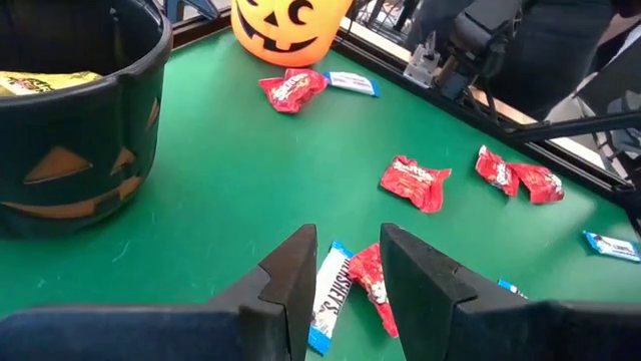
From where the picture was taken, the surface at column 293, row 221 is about 307 millimeters away.
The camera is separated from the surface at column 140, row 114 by 191 millimeters.
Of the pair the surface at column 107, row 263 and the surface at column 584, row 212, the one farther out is the surface at column 584, row 212.
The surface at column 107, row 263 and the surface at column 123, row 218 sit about 39 millimeters from each other.
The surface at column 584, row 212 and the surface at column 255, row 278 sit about 599 millimeters from each other.
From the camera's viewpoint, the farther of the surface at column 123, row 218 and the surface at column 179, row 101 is the surface at column 179, row 101.
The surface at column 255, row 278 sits 68 millimeters from the camera.
